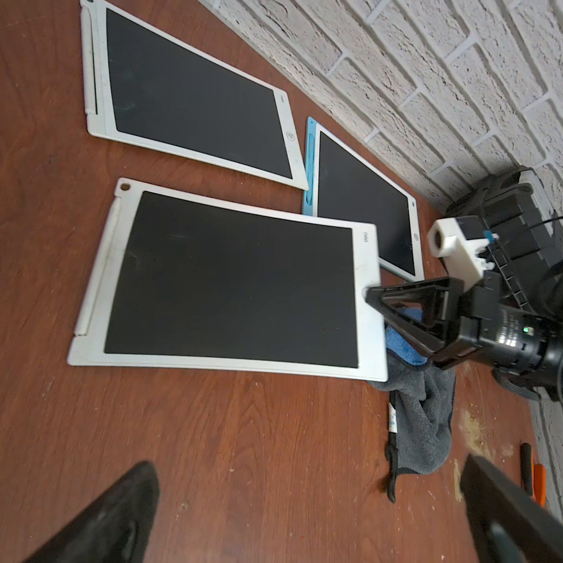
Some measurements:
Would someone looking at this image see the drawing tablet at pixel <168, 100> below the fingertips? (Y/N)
N
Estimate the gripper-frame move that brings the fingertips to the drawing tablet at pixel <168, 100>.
left: 15.6cm / up: 10.5cm / forward: 32.9cm
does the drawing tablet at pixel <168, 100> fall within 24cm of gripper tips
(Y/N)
N
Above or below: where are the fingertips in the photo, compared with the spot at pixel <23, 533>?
above
